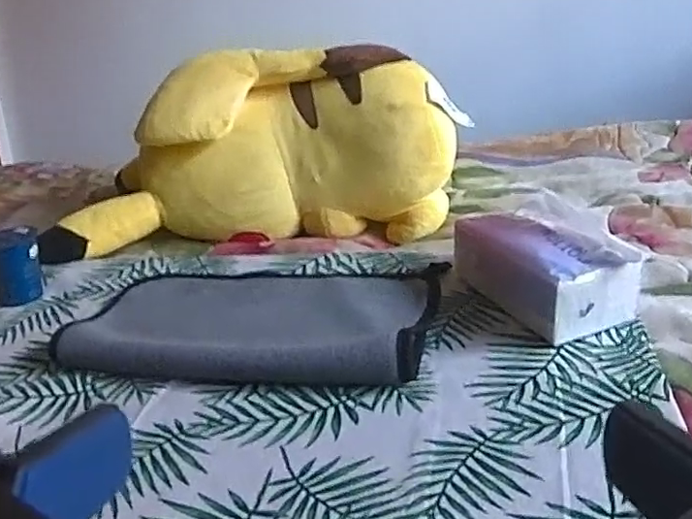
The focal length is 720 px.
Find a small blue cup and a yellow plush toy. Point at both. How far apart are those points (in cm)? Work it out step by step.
Small blue cup: at (9, 253), depth ≈ 65.2 cm
Yellow plush toy: at (278, 144), depth ≈ 82.9 cm
Difference across the image ≈ 28.3 cm
Depth difference = 82.9 − 65.2 = 17.7 cm
Straight-line distance = √(difference across the image² + depth difference²) = √(28.3² + 17.7²) = 33.4 cm
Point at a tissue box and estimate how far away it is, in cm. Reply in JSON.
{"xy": [569, 283], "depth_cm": 51.9}
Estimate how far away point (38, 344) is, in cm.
59.2
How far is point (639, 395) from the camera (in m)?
0.464
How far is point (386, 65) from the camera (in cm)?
83.4
